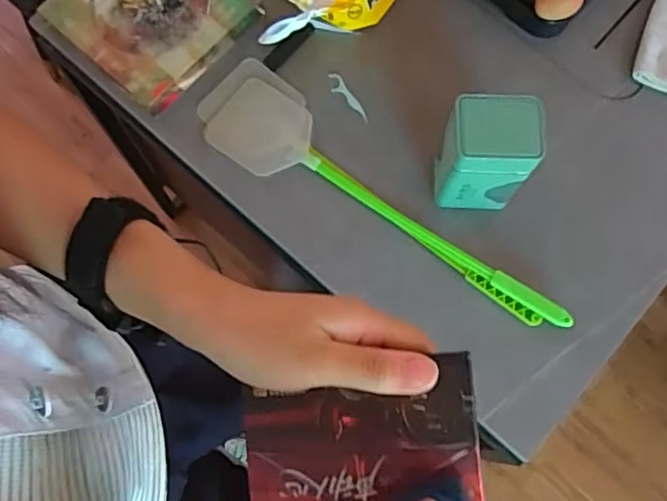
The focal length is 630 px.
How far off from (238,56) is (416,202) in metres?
0.297

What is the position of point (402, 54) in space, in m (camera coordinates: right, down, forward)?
(0.091, -0.258, 0.835)

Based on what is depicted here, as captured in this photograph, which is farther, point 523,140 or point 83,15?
point 83,15

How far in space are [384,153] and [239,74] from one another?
21.0 centimetres

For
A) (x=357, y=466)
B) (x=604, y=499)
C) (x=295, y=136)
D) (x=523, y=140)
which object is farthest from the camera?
(x=604, y=499)

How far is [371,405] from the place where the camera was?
12.15 inches

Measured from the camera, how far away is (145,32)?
2.681ft

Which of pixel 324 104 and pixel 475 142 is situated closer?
pixel 475 142

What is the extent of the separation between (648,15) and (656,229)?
0.291 meters

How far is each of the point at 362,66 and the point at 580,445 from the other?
1.137 meters

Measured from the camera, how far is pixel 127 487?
15.87 inches

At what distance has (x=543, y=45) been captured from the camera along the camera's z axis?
82.8 cm

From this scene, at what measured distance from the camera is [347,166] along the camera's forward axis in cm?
78.5

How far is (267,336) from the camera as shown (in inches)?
11.58

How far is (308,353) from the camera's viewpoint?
11.55 inches

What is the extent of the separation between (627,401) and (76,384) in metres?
1.506

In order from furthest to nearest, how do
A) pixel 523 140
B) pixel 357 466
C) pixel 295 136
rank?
1. pixel 295 136
2. pixel 523 140
3. pixel 357 466

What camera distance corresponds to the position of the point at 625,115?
0.802 m

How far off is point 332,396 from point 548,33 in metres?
0.688

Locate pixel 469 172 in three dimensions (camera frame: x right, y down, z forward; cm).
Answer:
(14.1, -8.1, 65.6)

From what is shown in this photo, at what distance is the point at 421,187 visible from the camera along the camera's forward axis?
2.530ft

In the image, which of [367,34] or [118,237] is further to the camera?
[367,34]

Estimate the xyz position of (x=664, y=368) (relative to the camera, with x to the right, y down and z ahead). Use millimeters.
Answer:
(807, 287, 1543)
